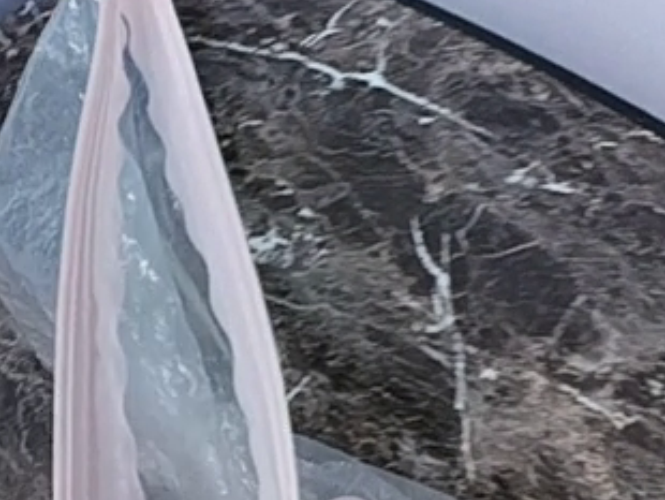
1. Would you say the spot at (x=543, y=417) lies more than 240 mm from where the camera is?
Yes.
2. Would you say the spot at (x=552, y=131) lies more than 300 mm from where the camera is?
Yes.
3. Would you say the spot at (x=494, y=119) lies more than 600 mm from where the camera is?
No.
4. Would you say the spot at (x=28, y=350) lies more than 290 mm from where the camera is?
Yes.
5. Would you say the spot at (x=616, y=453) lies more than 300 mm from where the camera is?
Yes.
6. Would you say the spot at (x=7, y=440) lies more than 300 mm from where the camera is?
Yes.
